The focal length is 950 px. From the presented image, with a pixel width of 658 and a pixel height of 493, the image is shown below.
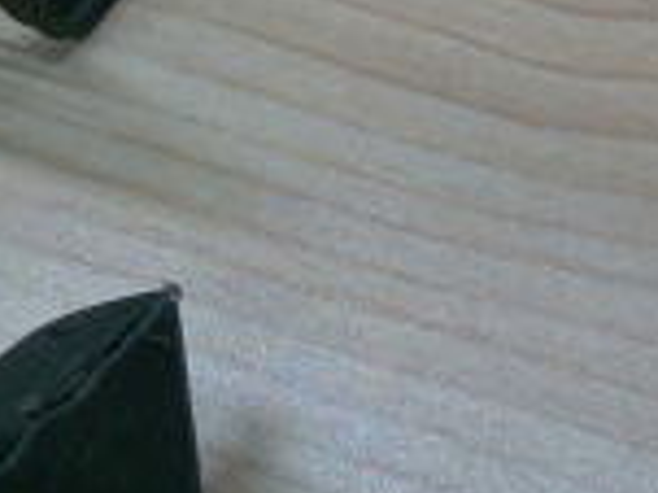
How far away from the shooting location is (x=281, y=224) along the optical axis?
0.12 m

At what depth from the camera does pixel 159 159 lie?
0.407 ft

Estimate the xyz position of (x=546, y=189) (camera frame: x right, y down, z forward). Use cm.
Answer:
(2.6, -0.7, 11.0)

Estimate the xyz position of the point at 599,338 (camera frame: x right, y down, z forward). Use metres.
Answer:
(0.029, 0.010, 0.100)

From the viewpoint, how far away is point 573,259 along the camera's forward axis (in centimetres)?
10.5

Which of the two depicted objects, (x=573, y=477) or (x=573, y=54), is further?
(x=573, y=54)

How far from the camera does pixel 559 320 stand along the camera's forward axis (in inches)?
4.02

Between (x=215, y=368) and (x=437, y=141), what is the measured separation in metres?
0.04

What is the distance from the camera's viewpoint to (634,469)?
0.09 meters

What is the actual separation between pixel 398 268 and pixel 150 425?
1.45 inches

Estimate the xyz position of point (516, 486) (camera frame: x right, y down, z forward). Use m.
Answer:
(0.019, 0.025, 0.095)

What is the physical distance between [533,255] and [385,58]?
34mm

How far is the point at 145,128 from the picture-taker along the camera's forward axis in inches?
4.98

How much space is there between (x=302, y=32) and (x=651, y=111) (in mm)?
47

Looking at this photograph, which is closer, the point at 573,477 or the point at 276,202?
the point at 573,477

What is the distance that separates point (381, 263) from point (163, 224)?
0.088ft

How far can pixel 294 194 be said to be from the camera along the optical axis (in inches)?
4.62

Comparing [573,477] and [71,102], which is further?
[71,102]

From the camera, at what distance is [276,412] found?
0.10 m

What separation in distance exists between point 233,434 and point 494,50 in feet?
0.19

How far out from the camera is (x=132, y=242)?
11.9cm
